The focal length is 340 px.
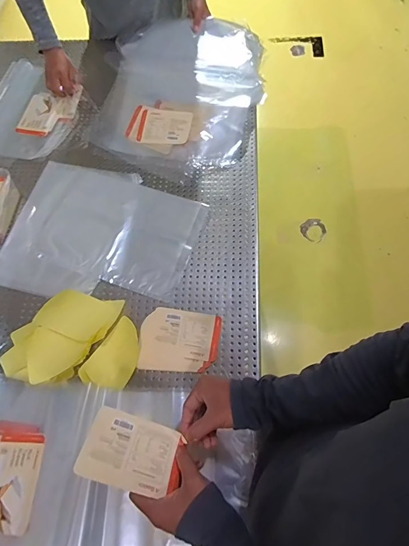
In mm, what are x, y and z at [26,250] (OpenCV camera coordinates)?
(-370, -48, 713)

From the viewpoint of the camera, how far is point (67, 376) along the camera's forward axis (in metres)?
0.608

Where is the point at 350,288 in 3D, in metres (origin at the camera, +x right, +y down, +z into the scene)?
(0.662, 0.069, 1.501)

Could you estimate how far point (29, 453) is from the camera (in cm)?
54.8

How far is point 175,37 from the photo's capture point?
861 millimetres

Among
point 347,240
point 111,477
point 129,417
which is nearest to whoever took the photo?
point 111,477

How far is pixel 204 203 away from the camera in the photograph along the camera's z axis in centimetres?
72.5

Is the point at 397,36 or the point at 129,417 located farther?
the point at 397,36

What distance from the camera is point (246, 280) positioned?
663mm

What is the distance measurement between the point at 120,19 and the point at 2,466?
40.98 inches

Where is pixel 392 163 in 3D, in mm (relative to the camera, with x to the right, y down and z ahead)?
(981, -572, 1703)

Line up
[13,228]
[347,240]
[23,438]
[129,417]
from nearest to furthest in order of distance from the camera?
[129,417]
[23,438]
[13,228]
[347,240]

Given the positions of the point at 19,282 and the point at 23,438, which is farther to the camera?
the point at 19,282

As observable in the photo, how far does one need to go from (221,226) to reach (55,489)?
1.742 feet

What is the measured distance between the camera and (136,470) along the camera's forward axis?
1.417 feet

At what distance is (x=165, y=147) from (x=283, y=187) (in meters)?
0.997

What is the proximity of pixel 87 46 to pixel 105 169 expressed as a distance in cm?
45.7

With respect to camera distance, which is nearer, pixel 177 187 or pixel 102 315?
pixel 102 315

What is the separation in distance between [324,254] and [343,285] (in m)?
0.170

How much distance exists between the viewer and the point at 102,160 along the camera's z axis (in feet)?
2.622

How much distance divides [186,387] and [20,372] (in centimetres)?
29.7

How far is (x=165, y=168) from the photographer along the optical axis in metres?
0.777

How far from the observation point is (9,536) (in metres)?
0.503
